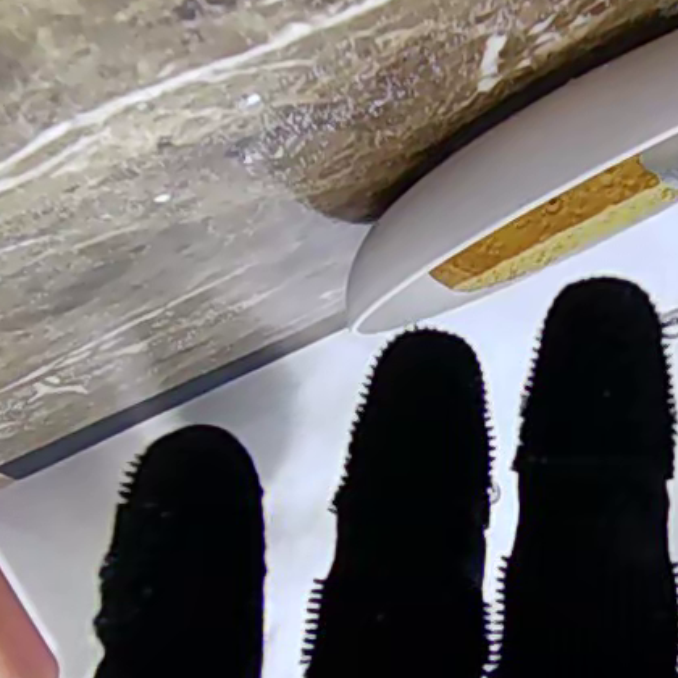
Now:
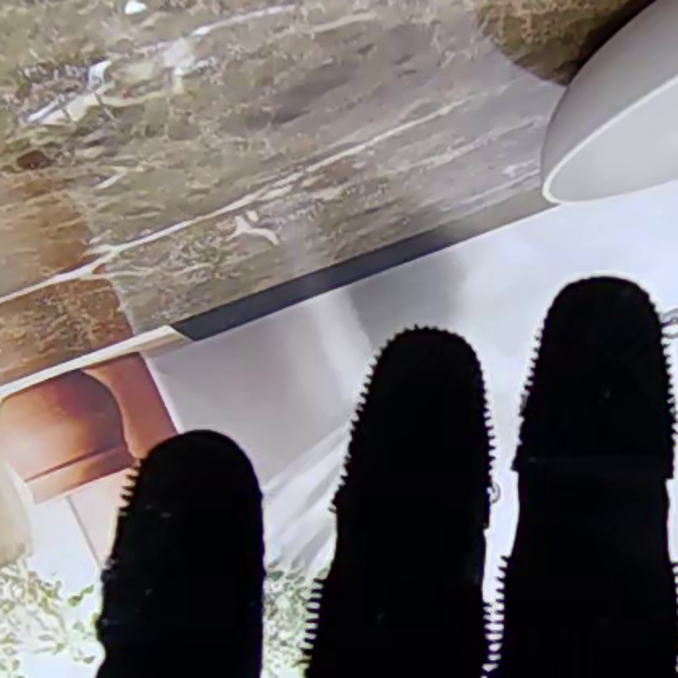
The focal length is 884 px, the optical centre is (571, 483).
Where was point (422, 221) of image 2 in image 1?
[245, 347]
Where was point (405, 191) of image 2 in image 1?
[218, 330]
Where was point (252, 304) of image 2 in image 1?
[76, 439]
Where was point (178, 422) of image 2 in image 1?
[4, 565]
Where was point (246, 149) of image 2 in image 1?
[28, 337]
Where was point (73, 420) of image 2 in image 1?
out of view
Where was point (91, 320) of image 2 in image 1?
out of view
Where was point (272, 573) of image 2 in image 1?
out of view
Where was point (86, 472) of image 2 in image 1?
out of view
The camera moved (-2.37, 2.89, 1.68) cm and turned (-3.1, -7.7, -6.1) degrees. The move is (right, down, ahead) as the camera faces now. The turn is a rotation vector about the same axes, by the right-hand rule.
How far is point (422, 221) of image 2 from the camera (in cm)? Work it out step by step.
Match in image 1: (245, 347)
Lens distortion: small
With the camera's turn undone = (245, 347) rotated by (3.1, 7.7, 6.1) degrees = (390, 277)
Shift in y = 277 - 221 = 56 px
Pixels from centre = 277 - 483 = -206 px
Depth = (focal length × move down - pixels from centre × move ahead) / shift = (884 × 2.89 - (-206) × 1.68) / 56 = (2554.76 - (-346.08)) / 56 = 2900.84 / 56 = 51.8 cm
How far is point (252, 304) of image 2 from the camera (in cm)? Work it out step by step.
Match in image 1: (76, 439)
Lens distortion: small
With the camera's turn undone = (76, 439) rotated by (3.1, 7.7, 6.1) degrees = (229, 352)
Shift in y = 352 - 304 = 48 px
Pixels from centre = 352 - 483 = -131 px
Depth = (focal length × move down - pixels from centre × move ahead) / shift = (884 × 2.89 - (-131) × 1.68) / 48 = (2554.76 - (-220.08)) / 48 = 2774.84 / 48 = 57.8 cm
